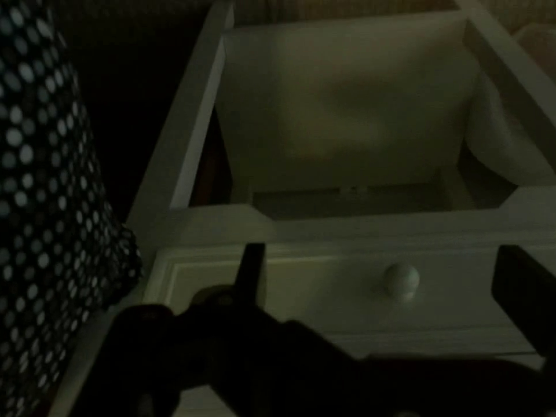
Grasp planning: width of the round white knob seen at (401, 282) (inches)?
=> About 0.8 in.
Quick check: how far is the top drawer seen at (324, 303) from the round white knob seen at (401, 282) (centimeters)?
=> About 4.4 cm.
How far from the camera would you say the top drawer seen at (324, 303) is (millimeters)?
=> About 238 mm.
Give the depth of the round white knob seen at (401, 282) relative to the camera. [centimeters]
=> About 22.6 cm.
